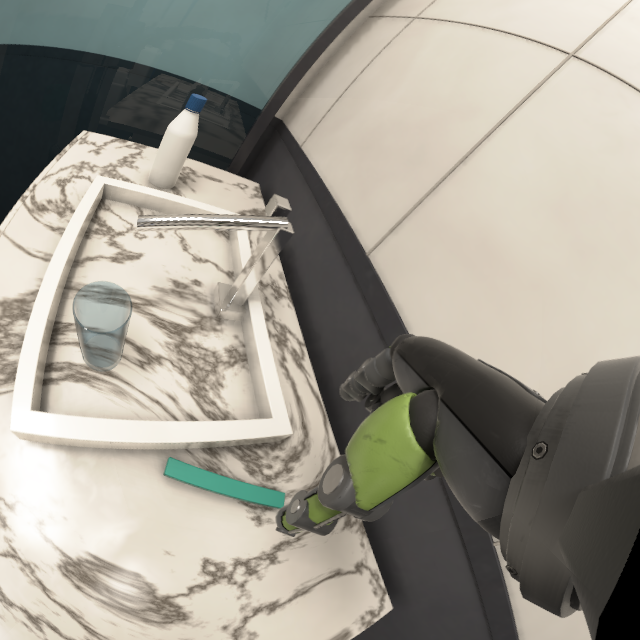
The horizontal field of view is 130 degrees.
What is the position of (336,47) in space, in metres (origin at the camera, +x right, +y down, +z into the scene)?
(0.057, -0.945, 0.657)

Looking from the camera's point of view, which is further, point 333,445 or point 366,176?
point 366,176

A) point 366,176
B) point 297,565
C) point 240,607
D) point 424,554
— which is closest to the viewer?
point 240,607

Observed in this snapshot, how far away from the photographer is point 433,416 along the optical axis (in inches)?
3.03

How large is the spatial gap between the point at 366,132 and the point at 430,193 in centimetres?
25.3

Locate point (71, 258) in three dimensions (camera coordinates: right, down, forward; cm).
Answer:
(-35.7, -8.8, 28.9)

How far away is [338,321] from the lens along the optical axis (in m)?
0.504

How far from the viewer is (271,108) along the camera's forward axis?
2.285 feet

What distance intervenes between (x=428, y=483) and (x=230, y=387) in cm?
30.5

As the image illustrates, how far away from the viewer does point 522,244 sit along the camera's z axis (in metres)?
0.272

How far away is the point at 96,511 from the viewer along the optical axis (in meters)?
0.174

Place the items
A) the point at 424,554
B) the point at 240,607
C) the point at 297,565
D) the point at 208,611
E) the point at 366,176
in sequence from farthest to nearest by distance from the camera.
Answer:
1. the point at 366,176
2. the point at 424,554
3. the point at 297,565
4. the point at 240,607
5. the point at 208,611

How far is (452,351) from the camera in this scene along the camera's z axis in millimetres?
98

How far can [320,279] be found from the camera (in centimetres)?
55.9

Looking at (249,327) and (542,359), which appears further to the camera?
(249,327)

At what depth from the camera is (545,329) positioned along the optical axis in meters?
0.244

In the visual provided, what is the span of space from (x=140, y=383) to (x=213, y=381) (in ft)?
0.334

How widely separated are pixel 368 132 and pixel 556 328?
513mm

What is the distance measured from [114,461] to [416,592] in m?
0.464

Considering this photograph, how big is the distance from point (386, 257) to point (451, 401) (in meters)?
0.392

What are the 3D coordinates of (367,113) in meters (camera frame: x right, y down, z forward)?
(0.107, -0.464, 0.513)

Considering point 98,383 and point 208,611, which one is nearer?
point 208,611

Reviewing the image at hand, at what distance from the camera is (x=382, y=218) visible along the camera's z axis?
45.3cm
